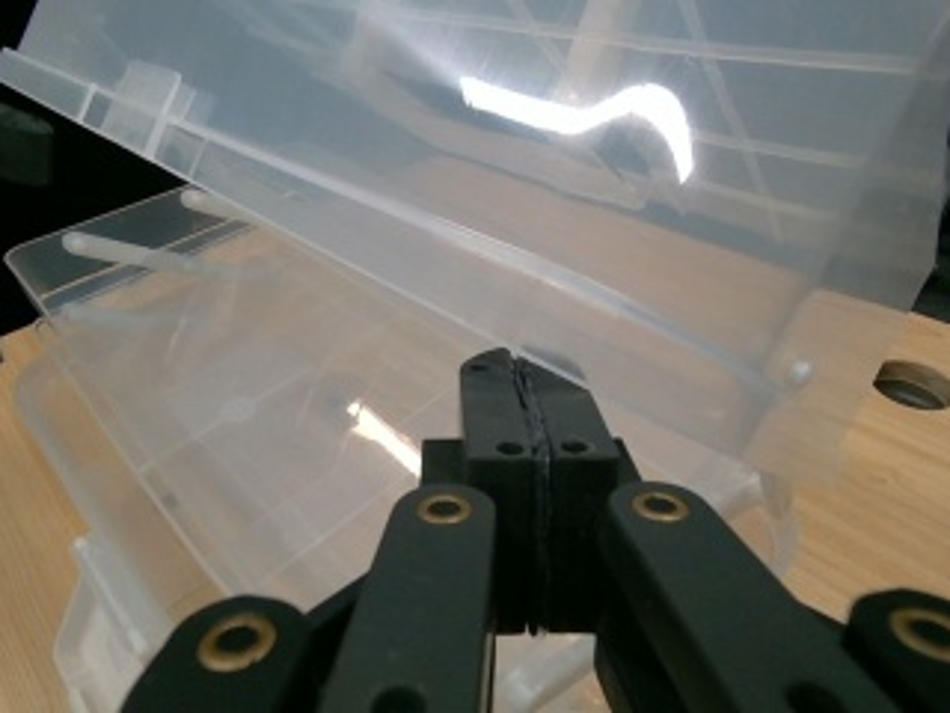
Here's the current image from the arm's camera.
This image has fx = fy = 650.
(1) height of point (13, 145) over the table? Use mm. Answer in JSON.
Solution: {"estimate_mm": 209}
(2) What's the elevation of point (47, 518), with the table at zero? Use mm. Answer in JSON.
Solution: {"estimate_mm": 0}
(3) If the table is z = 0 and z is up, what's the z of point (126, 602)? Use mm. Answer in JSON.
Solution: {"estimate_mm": 100}
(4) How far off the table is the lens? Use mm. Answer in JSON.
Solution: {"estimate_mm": 287}
